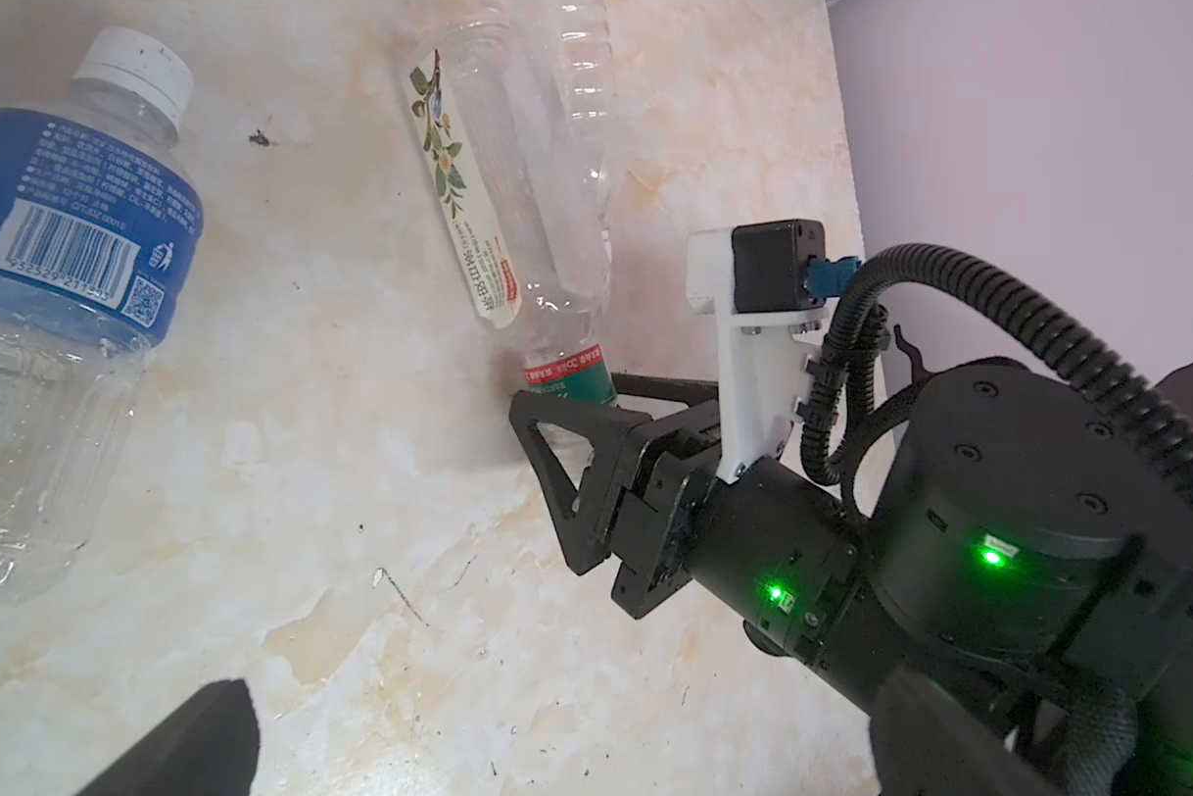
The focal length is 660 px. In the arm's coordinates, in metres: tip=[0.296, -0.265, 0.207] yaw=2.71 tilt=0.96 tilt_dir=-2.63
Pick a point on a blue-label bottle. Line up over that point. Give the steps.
Blue-label bottle: at (14, 315)
Where the gripper would land: (205, 609)
Gap right in the image ≈ -0.069 m
Gap up in the image ≈ 0.083 m
Image right, in the arm's axes = (cos(yaw), sin(yaw)) = (cos(2.71), sin(2.71)) = (-0.908, 0.418)
Image up, in the arm's axes = (-sin(yaw), cos(yaw)) = (-0.418, -0.908)
Move = gap right × image right + gap up × image up = -0.069 × (-0.908, 0.418) + 0.083 × (-0.418, -0.908) = (0.028, -0.104) m
New position = tip + move = (0.296, -0.265) + (0.028, -0.104) = (0.324, -0.369) m
Length of the move = √(0.028² + (-0.104)²) = 0.108 m
Lined up before moving (within 0.02 m)? 0.108 ≥ 0.02, so no
